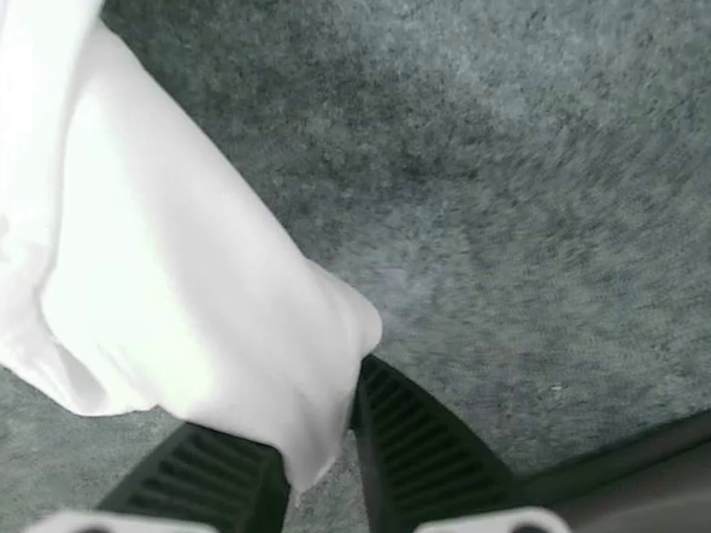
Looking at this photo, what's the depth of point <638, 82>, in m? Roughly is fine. That's 0.16 m.
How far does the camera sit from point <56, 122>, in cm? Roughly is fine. 10 cm, roughly.
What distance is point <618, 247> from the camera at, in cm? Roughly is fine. Close to 18 cm.
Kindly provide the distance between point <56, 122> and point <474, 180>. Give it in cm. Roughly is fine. I get 12 cm.
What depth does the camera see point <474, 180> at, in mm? It's roughly 173 mm from the lens.
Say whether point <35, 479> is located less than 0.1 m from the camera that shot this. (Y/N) N
